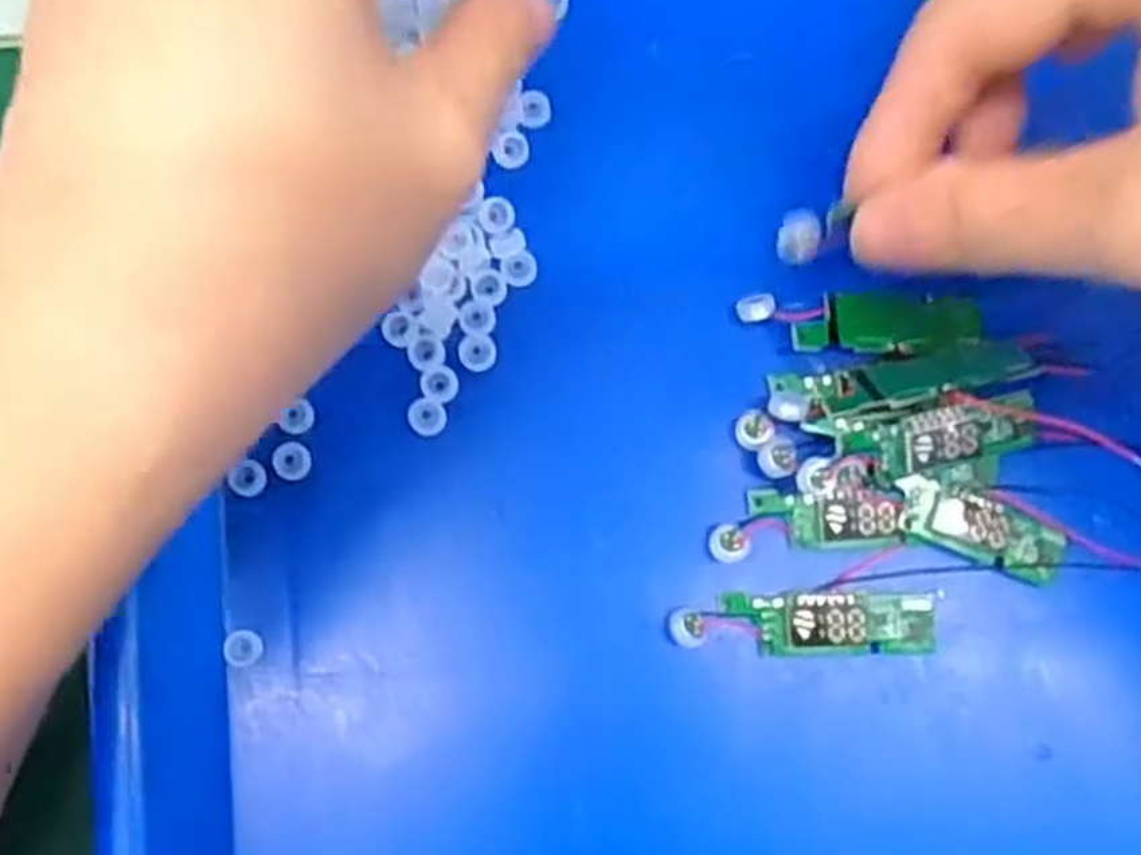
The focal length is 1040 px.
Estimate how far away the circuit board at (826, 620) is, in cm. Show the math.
Edge pixels: (720, 613), (935, 608)
Actual span ≈ 4.4 cm
Span in the image = √((935 − 720)² + (613 − 608)²) = 215 px
Depth = focal length × actual span ÷ span in the image = 1040 × 4.4 ÷ 215 = 21.3 cm
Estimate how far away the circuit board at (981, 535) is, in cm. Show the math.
Edge pixels: (894, 483), (1066, 549)
Actual span ≈ 3.8 cm
Span in the image = √((1066 − 894)² + (549 − 483)²) = 184 px
Depth = focal length × actual span ÷ span in the image = 1040 × 3.8 ÷ 184 = 21.5 cm
